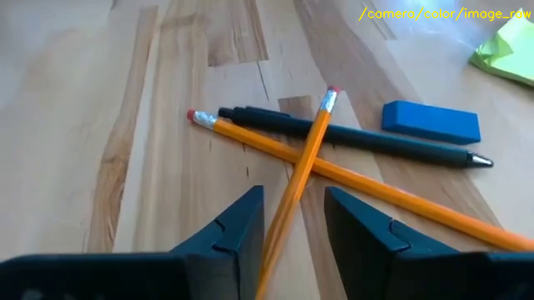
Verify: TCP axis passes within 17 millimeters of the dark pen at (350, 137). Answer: no
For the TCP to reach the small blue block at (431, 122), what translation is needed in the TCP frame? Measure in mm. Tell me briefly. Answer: Should be 78 millimeters to the right, 18 millimeters up and 50 millimeters forward.
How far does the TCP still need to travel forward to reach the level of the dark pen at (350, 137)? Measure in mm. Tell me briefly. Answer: 44 millimeters along the approach axis.
